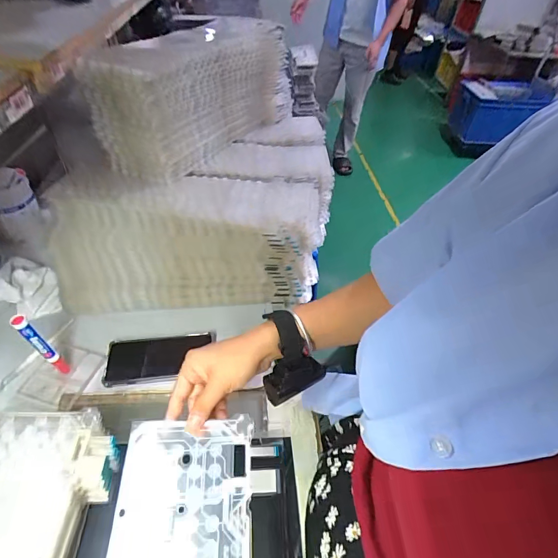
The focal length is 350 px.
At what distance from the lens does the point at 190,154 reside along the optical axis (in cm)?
63.5

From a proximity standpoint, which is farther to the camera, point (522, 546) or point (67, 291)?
point (67, 291)

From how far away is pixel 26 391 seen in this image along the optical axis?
52.0 cm

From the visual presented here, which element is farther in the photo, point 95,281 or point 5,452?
point 95,281

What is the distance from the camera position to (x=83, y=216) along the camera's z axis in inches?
22.05

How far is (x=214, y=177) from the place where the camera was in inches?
25.01

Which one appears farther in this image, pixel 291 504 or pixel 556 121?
pixel 291 504

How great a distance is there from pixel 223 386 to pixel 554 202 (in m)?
0.312

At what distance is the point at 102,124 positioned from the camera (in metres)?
0.576

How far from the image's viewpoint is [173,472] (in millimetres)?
344

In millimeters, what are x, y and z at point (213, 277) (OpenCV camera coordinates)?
(-112, -2, 597)

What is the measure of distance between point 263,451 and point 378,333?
0.323 m

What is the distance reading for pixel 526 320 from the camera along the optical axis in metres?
0.167

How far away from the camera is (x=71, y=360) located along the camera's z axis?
0.555 meters

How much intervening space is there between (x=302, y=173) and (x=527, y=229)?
0.521m

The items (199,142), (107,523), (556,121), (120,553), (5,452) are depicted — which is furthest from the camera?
(199,142)

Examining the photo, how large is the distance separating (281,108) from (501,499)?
32.70 inches

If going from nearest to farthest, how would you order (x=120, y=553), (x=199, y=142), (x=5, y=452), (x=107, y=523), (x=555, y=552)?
(x=555, y=552), (x=120, y=553), (x=5, y=452), (x=107, y=523), (x=199, y=142)

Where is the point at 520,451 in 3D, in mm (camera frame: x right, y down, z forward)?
(113, 81, 164)

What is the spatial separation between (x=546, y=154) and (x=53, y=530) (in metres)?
0.532

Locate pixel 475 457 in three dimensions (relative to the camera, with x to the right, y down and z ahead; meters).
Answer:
(0.102, 0.092, 0.181)

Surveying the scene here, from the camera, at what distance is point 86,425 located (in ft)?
1.370

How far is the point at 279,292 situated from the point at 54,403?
1.228 feet
